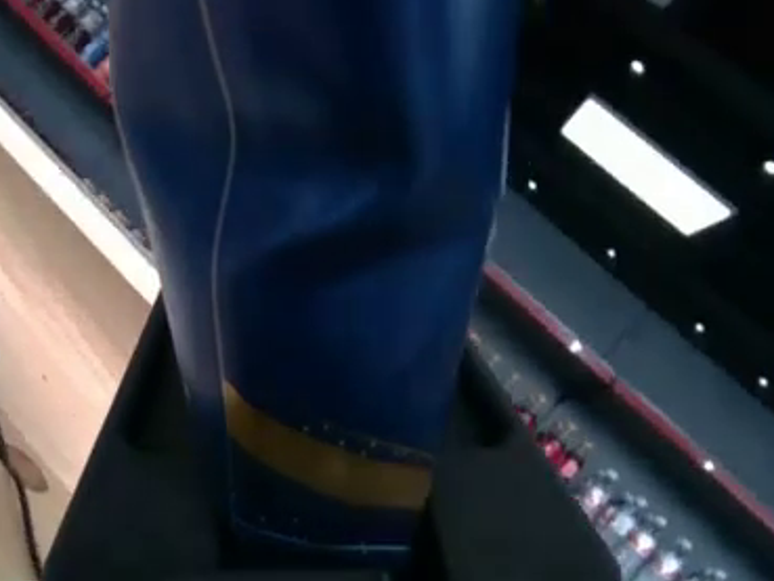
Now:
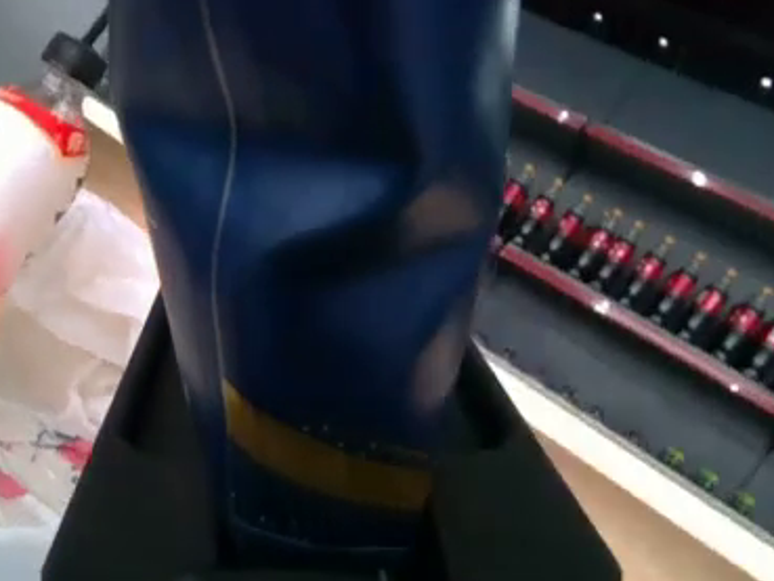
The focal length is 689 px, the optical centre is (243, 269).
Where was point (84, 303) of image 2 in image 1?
out of view
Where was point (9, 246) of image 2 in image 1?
out of view
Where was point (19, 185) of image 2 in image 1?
out of view
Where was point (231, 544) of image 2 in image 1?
on the gripper
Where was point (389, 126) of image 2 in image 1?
on the gripper
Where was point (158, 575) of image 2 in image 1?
on the gripper
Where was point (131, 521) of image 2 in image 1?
on the gripper
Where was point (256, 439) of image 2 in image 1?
on the gripper
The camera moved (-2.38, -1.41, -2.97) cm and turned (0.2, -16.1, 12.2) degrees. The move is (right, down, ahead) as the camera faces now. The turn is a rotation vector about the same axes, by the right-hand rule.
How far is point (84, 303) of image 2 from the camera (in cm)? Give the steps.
In image 1: out of view, so can't triangulate
Estimated depth ≈ 48.0 cm
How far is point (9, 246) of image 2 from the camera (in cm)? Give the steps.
In image 1: out of view, so can't triangulate
Estimated depth ≈ 35.6 cm
